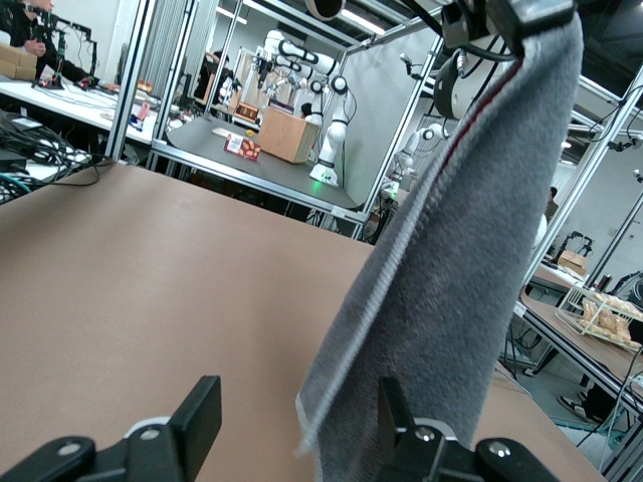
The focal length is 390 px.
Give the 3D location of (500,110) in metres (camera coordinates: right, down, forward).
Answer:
(0.071, -0.054, 0.156)

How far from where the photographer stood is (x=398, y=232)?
6.62 inches

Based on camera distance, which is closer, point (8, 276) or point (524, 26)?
point (524, 26)

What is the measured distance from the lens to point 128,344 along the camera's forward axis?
555 millimetres

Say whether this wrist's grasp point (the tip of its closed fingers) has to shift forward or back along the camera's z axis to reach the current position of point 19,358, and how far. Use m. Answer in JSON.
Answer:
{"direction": "forward", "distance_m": 0.298}

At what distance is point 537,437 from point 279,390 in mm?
515

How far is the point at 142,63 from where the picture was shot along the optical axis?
1236 millimetres

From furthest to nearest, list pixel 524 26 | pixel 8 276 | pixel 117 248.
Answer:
1. pixel 117 248
2. pixel 8 276
3. pixel 524 26

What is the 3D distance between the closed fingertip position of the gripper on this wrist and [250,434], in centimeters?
38.3

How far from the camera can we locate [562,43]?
0.152 meters

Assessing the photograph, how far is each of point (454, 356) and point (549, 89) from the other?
115 millimetres

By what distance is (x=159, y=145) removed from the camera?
74.31 inches

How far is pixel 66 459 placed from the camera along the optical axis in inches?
3.88

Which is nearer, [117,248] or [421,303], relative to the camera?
[421,303]

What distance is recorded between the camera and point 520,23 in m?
0.151

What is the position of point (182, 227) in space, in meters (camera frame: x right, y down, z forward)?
(-0.380, -0.048, 1.039)

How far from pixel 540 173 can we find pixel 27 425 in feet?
1.649

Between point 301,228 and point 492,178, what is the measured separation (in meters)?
1.339

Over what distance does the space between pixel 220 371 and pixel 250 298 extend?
0.252 metres

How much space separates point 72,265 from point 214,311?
0.258 meters

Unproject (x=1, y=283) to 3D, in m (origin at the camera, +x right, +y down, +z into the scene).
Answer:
(-0.476, 0.056, 0.568)

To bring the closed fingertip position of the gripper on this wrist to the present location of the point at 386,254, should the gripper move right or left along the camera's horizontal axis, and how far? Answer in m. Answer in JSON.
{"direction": "right", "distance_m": 0.037}

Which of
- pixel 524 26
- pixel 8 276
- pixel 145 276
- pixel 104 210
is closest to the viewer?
pixel 524 26

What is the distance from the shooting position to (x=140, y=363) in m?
0.532

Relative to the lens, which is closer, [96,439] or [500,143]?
[500,143]

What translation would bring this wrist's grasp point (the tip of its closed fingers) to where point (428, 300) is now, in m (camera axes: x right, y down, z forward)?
(0.055, -0.039, 0.002)

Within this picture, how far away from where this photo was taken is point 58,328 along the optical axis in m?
0.531
